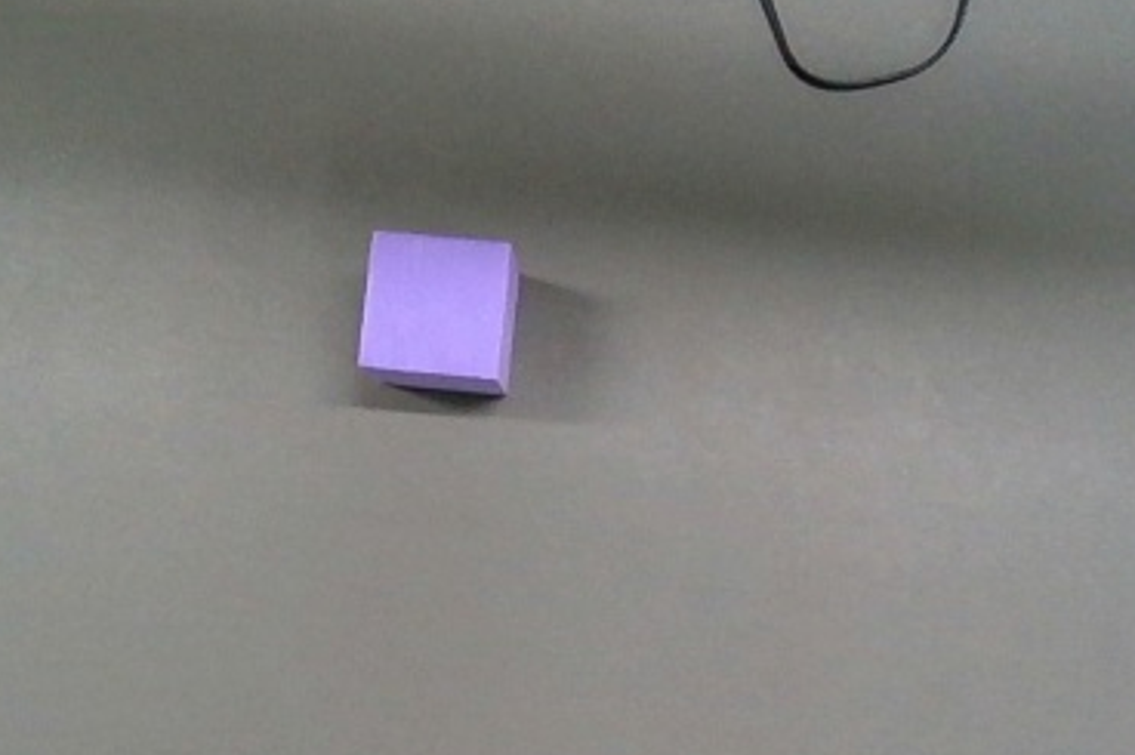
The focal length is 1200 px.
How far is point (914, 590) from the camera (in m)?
0.578
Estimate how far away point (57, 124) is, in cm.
58.0
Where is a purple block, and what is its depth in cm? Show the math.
Position in the image: (436, 331)
Opposite edges: (366, 304), (514, 320)
Span in pixels = √((514 − 366)² + (320 − 304)²) = 149 px
Physical span ≈ 6.4 cm
Distance = focal length × physical span ÷ span in pixels = 1200 × 6.4 ÷ 149 = 51.5 cm
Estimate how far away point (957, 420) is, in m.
0.579
